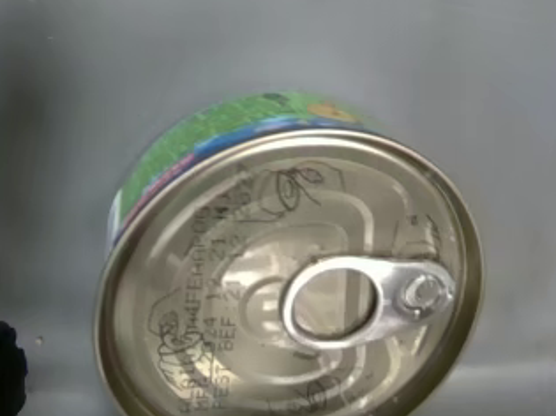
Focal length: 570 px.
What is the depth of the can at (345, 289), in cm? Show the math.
Actual span ≈ 7.4 cm
Edge pixels: (108, 260), (477, 306)
Span in the image = √((477 − 108)² + (306 − 260)²) = 372 px
Depth = focal length × actual span ÷ span in the image = 570 × 7.4 ÷ 372 = 11.3 cm
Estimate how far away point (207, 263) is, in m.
0.102
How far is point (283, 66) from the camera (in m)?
0.126
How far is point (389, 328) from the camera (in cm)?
11.5
